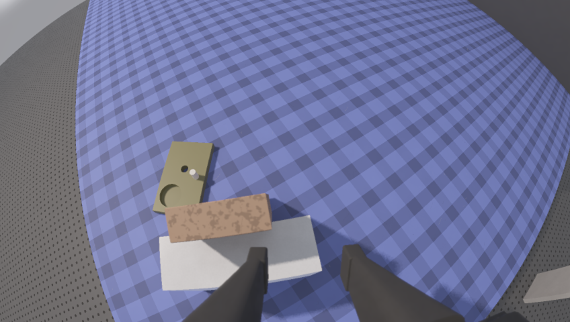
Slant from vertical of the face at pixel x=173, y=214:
70°
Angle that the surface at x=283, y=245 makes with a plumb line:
90°
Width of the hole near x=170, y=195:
3 cm
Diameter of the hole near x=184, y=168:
1 cm
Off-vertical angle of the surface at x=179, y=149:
90°
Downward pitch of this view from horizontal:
62°
